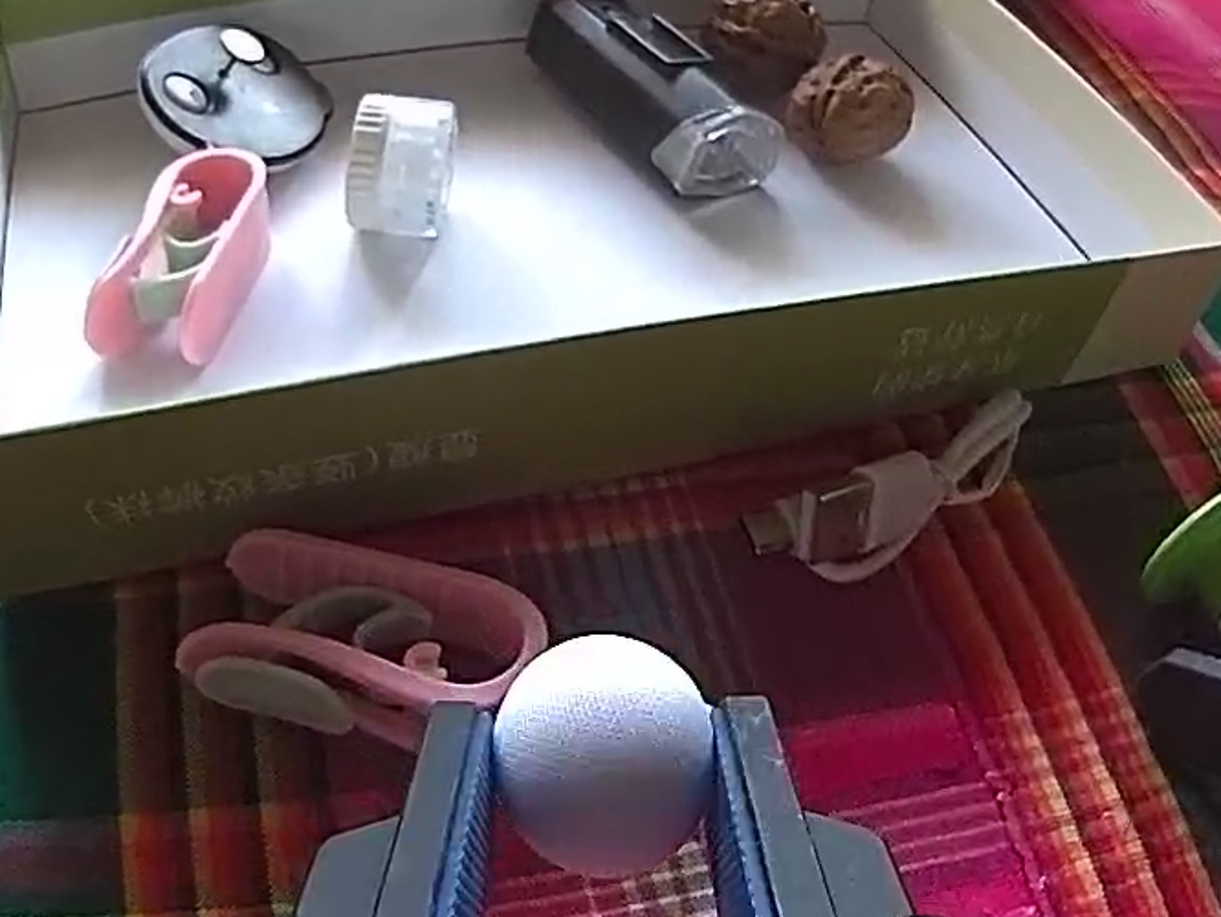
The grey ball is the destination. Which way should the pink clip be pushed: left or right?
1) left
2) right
2)
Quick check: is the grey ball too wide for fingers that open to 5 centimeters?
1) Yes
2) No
2)
